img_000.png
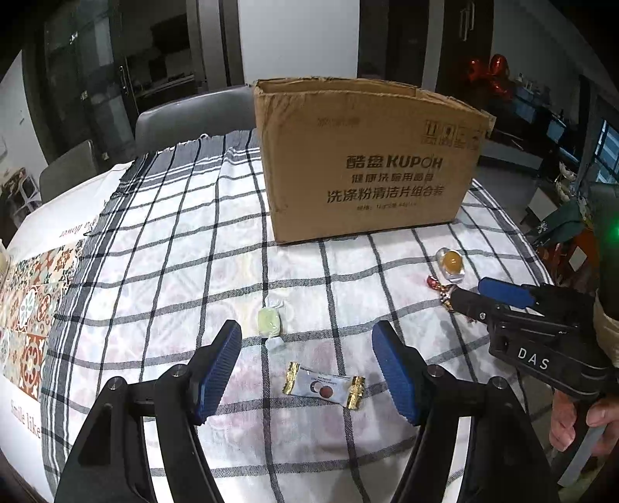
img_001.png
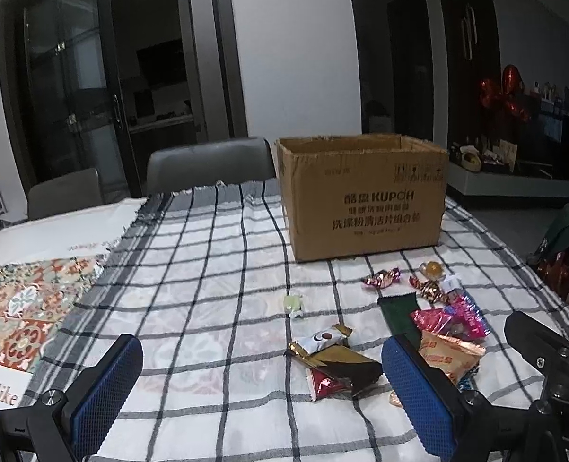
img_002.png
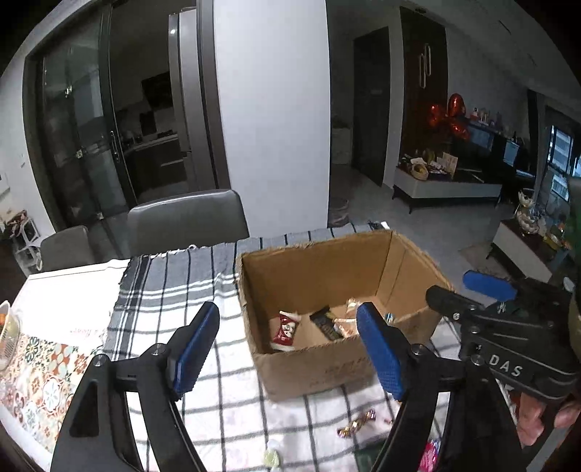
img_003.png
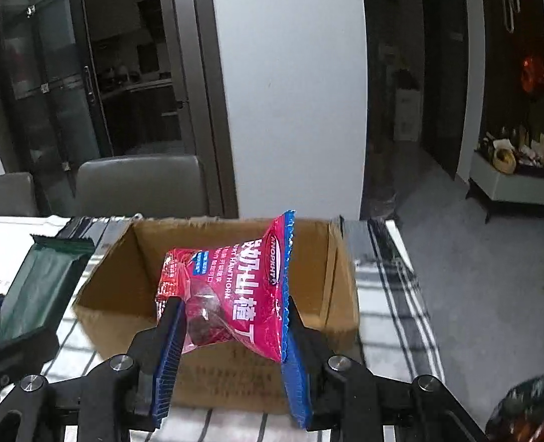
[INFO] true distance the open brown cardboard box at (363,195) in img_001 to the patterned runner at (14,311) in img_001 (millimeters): 606
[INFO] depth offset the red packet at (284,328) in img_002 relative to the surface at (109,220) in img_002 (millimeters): -958
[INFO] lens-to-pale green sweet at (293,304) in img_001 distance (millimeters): 328
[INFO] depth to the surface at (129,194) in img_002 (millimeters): 1216
